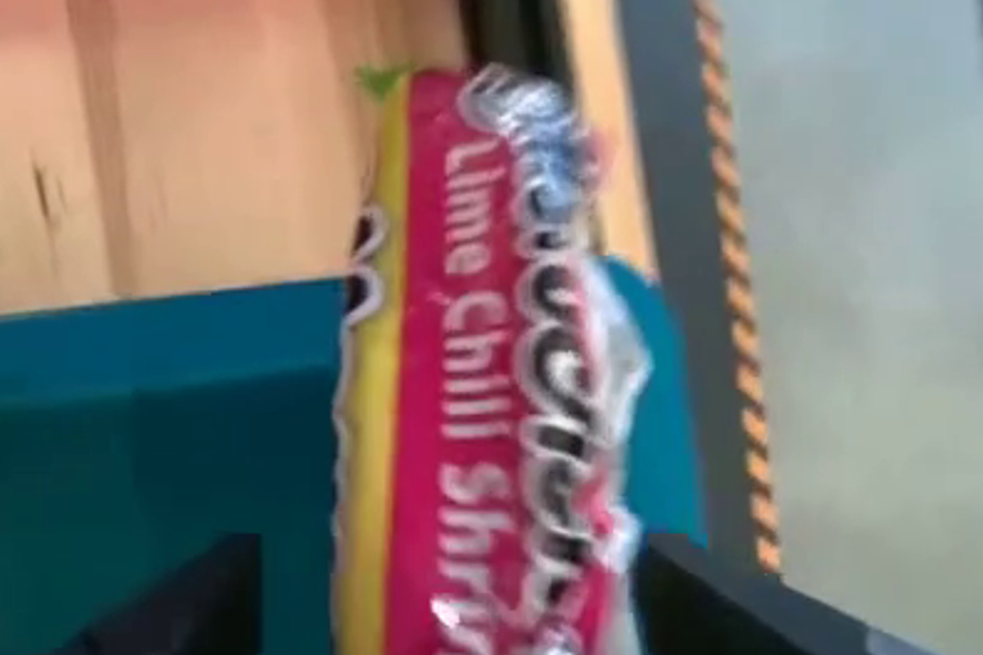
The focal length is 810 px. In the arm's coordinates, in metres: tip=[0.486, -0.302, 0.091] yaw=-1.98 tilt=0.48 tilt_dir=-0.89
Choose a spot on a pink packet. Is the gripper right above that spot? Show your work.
Pink packet: at (482, 477)
Spot straight below the gripper: (463, 561)
Gap right in the picture ≈ -0.005 m, ignoring height (the point only appears right of the landing spot because of the viewpoint)
Gap up in the picture ≈ 0.012 m
Picture right, in the arm's axes = (cos(yaw), sin(yaw)) = (cos(-1.98), sin(-1.98)) = (-0.398, -0.917)
Picture up, in the arm's axes = (-sin(yaw), cos(yaw)) = (0.917, -0.398)
Move = gap right · picture right + gap up · picture up = -0.005 · (-0.398, -0.917) + 0.012 · (0.917, -0.398) = (0.013, 0.000) m
New position = tip + move = (0.486, -0.302) + (0.013, 0.000) = (0.499, -0.302) m
Distance to move = √(0.013² + 0.000²) = 0.013 m
Lined up (within 0.02 m)? 0.013 < 0.02, so yes
